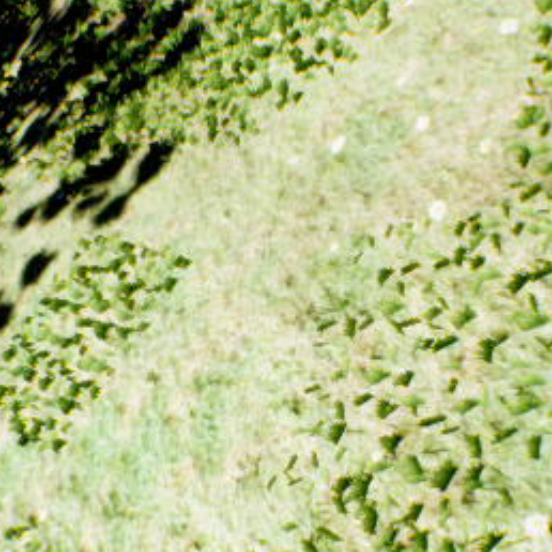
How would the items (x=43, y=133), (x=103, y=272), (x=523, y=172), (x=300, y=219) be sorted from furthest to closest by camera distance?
(x=43, y=133) > (x=103, y=272) > (x=300, y=219) > (x=523, y=172)

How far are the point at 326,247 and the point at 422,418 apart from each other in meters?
1.22

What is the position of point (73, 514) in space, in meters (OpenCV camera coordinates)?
(-1.10, 1.30, 3.53)

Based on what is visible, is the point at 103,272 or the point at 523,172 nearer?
the point at 523,172

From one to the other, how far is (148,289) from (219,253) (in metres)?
0.56

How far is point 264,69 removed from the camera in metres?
4.90

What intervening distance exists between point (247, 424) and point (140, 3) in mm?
5462

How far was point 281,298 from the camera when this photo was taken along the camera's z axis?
3.57m

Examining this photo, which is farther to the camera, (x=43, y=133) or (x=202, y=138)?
(x=43, y=133)

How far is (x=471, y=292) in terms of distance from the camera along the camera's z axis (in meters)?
2.76

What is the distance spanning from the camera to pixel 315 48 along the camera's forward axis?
456 centimetres

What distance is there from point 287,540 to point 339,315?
1.07 m

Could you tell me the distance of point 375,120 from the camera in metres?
3.89

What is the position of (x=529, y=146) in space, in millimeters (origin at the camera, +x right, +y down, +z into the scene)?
(1074, -532, 3081)

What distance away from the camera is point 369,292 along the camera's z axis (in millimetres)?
3214

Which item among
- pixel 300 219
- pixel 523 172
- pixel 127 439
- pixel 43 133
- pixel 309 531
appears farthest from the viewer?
pixel 43 133

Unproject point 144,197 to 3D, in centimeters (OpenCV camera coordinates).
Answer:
(-99, -56, 517)

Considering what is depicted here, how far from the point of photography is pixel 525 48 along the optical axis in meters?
3.38

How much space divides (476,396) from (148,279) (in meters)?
2.56

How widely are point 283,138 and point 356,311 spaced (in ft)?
5.21

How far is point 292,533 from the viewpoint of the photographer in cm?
271

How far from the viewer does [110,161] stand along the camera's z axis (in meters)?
5.82

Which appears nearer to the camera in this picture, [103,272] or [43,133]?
[103,272]
